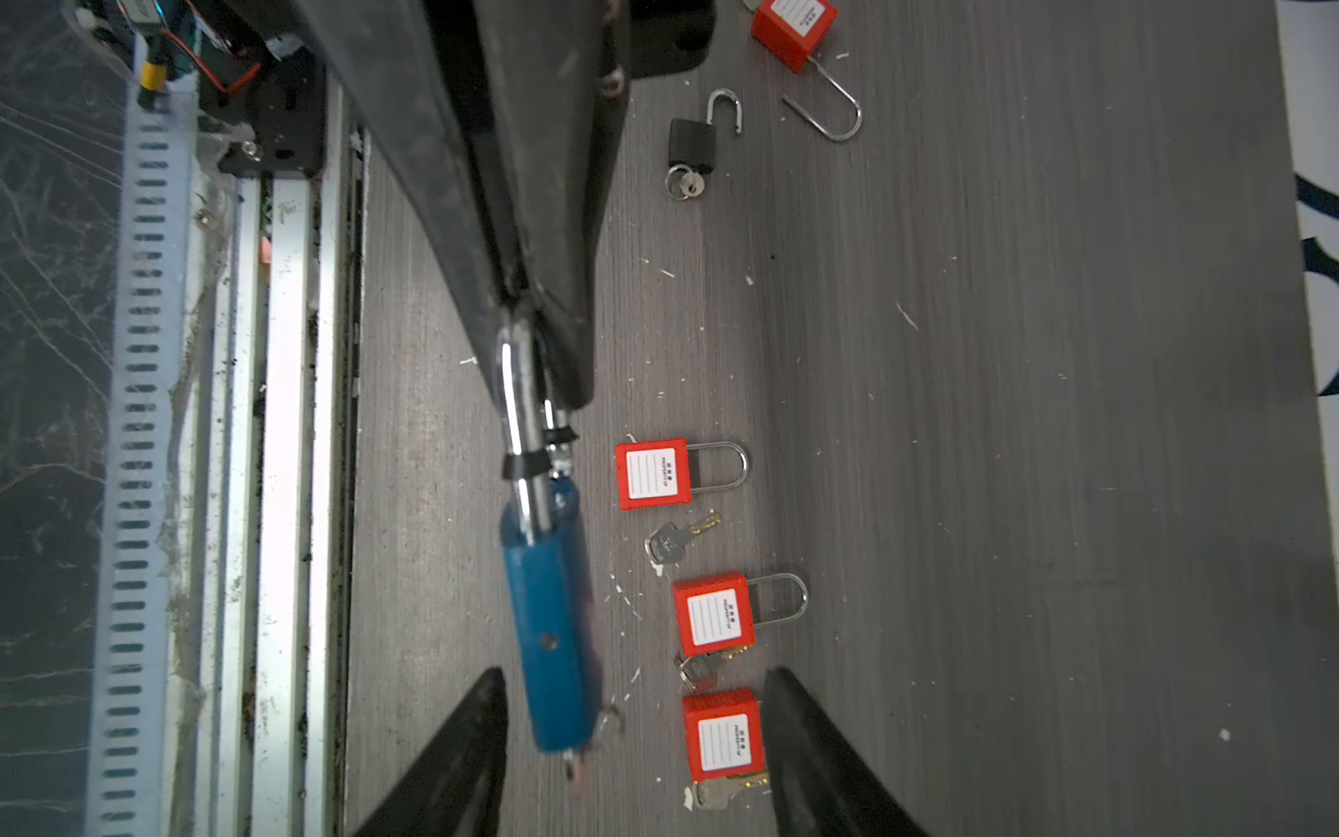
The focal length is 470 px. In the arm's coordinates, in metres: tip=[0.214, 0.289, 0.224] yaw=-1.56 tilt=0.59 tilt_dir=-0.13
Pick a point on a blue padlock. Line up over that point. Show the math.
Blue padlock: pixel (551, 638)
Spot straight below the gripper: (608, 547)
Error right in the picture ~ -0.016 m
Error up in the picture ~ 0.015 m, ignoring height (the point only appears below the landing spot because of the viewpoint)
Picture right, in the arm's axes = (cos(yaw), sin(yaw)) = (cos(-1.56), sin(-1.56)) = (0.011, -1.000)
Picture up, in the arm's axes = (-sin(yaw), cos(yaw)) = (1.000, 0.011)
Move = error right * picture right + error up * picture up = -0.016 * (0.011, -1.000) + 0.015 * (1.000, 0.011) = (0.015, 0.016) m
New position = tip + move = (0.214, 0.289) + (0.015, 0.016) = (0.229, 0.305) m
Distance to move = sqrt(0.015**2 + 0.016**2) = 0.022 m
Lined up to begin with (within 0.02 m)? 0.022 >= 0.02, so no
